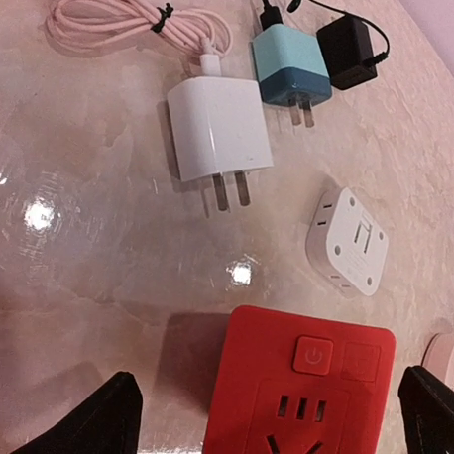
Forward gap along the approach axis between gripper tips and the white plug at (346, 245)? Report lengths in centimetres.
Answer:
11.7 centimetres.
does the tool need to go right to center on the white plug at (346, 245)
(yes/no)
Answer:
Yes.
